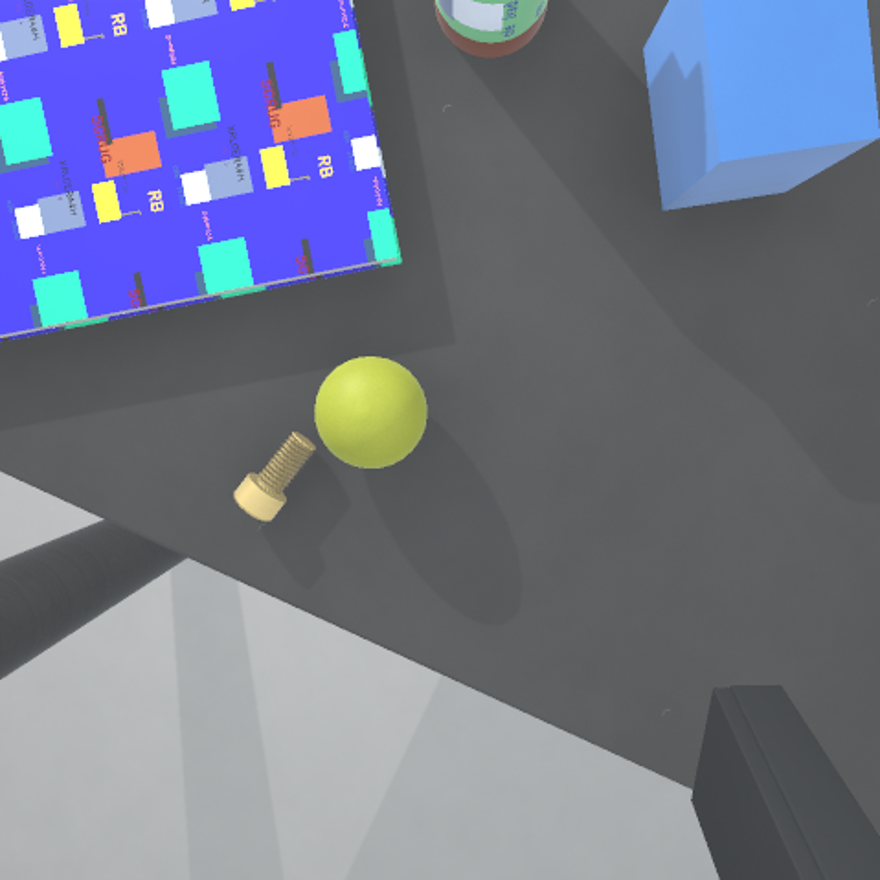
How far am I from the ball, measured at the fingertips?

0.199 m

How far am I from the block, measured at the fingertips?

0.231 m

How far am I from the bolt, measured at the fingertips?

0.233 m

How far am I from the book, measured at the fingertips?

0.284 m

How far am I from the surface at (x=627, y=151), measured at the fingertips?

0.283 m

